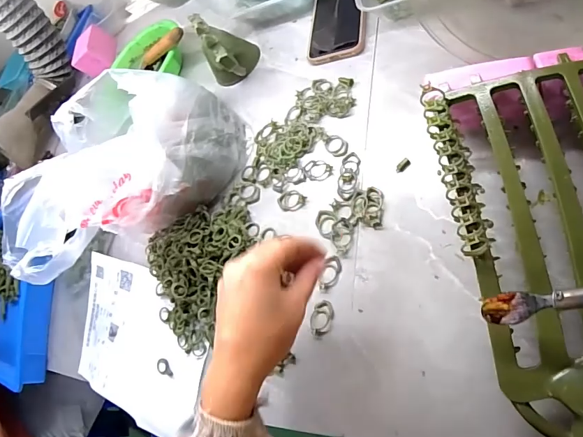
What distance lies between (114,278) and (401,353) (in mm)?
479

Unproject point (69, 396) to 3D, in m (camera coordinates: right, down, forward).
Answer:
(-0.622, 0.425, 0.977)

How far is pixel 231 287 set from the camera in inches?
12.78

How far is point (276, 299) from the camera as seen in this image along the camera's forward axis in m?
0.317

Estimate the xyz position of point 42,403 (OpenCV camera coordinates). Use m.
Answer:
(-0.704, 0.435, 0.947)

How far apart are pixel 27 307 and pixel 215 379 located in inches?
24.15

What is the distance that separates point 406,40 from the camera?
1.650ft

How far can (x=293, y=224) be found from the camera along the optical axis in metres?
0.500

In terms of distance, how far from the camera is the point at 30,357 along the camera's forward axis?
70.1cm

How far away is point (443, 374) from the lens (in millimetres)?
363

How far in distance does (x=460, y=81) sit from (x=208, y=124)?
12.13 inches

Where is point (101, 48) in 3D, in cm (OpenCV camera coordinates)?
(-45.8, -41.6, 89.1)

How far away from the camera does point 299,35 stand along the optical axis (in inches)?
23.66

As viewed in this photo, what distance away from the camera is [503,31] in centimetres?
42.9

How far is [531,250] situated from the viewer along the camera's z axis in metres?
0.301
